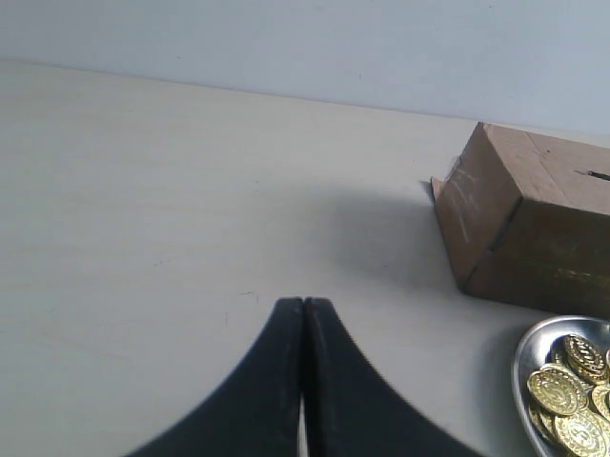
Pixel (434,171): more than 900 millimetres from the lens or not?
no
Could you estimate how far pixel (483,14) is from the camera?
653 millimetres
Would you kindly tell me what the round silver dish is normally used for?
Holding food or small items.
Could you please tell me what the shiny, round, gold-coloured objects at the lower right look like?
Gold coins.
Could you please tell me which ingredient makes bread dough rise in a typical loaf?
Yeast.
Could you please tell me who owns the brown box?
The photo can't show that.
